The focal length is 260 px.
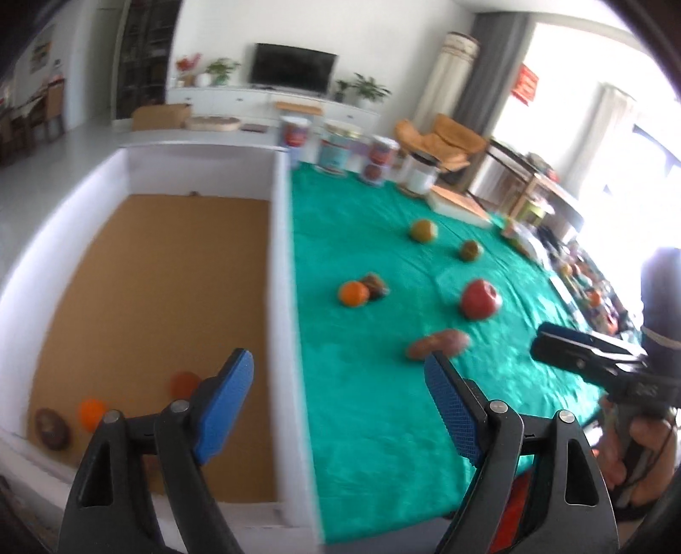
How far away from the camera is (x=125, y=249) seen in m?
0.28

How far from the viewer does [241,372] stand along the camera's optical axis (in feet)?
0.33

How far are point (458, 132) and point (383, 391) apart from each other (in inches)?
104.09

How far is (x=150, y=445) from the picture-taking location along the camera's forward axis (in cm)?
5.6

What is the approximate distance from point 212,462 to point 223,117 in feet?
9.69

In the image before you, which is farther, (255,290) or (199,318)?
(255,290)

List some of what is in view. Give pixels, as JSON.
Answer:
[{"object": "brown fruit", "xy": [52, 428]}]

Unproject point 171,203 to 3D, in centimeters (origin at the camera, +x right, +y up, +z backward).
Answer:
(-28.0, 13.1, -36.5)

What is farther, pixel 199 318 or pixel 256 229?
pixel 256 229

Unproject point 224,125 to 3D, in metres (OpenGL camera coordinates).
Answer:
(-1.079, 1.483, -2.018)

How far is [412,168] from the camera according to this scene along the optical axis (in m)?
0.59

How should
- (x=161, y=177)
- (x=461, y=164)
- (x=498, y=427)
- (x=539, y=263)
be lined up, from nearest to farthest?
(x=498, y=427), (x=161, y=177), (x=539, y=263), (x=461, y=164)

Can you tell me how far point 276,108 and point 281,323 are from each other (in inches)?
112.70

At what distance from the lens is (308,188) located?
0.52 meters

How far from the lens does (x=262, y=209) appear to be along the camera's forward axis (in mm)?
415

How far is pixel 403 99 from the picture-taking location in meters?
2.43

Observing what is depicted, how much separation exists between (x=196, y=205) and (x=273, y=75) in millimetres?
2704

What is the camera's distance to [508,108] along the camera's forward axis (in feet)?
5.81
